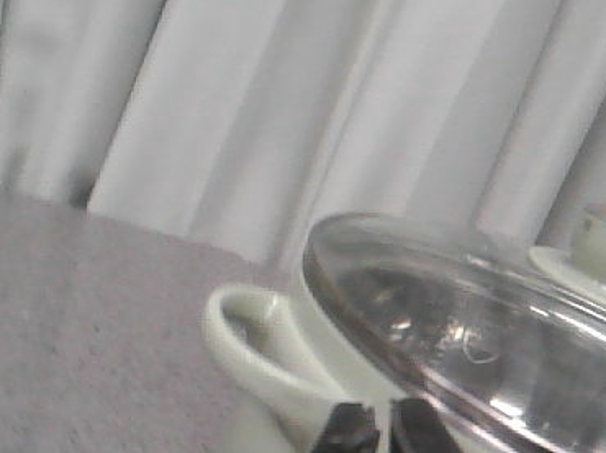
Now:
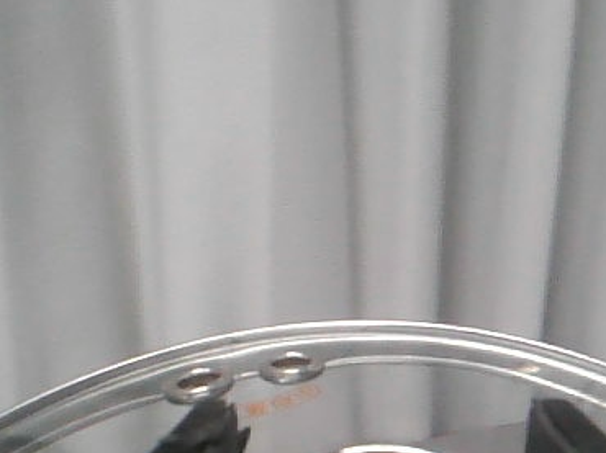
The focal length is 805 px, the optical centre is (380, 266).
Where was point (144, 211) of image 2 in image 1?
[365, 50]
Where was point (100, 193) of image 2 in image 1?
[343, 20]
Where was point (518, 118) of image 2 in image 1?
out of view
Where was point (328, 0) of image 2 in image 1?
out of view
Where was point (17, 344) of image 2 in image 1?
[244, 101]
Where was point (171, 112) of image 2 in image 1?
out of view
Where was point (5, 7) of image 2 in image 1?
out of view
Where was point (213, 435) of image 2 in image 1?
on the gripper
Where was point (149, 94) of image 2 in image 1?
out of view
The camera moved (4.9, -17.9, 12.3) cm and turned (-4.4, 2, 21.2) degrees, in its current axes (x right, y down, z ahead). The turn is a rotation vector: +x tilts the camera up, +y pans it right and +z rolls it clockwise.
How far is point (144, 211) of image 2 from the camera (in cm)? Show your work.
Match in image 1: (365, 50)
Lens distortion: small
Without the rotation = (365, 50) rotated by (4.4, -2, -21.2) degrees = (246, 9)
Parallax in y = 9 - 211 = -202 px
Pixels from centre = 9 - 266 = -257 px
Depth = (focal length * move down - pixels from centre * move ahead) / parallax = (805 * (-17.9) - (-257) * 12.3) / (-202) = (-14409.5 - (-3161.1)) / (-202) = -11248.4 / (-202) = 55.7 cm
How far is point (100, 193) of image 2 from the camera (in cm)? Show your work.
Match in image 1: (343, 20)
Lens distortion: small
Without the rotation = (343, 20) rotated by (4.4, -2, -21.2) degrees = (213, -13)
Parallax in y = -13 - 193 = -206 px
Pixels from centre = -13 - 266 = -279 px
Depth = (focal length * move down - pixels from centre * move ahead) / parallax = (805 * (-17.9) - (-279) * 12.3) / (-206) = (-14409.5 - (-3431.7)) / (-206) = -10977.8 / (-206) = 53.3 cm
